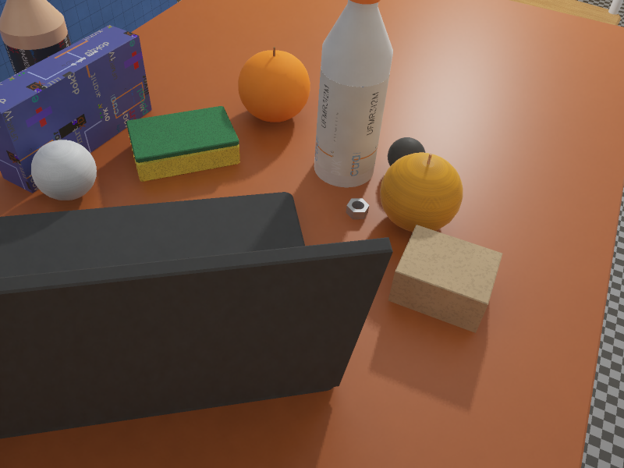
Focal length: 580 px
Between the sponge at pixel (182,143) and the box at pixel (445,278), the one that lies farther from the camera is the sponge.
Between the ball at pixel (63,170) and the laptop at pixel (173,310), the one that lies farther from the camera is the ball.
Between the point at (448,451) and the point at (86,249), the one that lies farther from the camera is the point at (86,249).
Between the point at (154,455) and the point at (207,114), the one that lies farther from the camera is the point at (207,114).
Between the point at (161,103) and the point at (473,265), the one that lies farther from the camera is the point at (161,103).
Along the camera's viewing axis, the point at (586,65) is 80.2 centimetres out.
